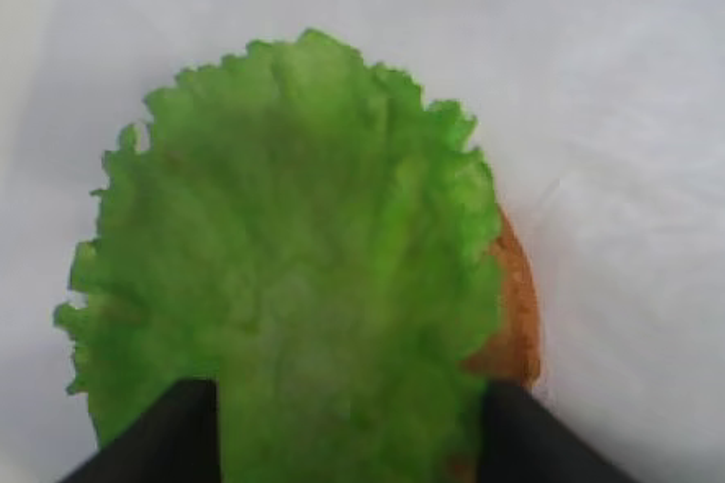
To center on the lettuce, the arm must translate left.
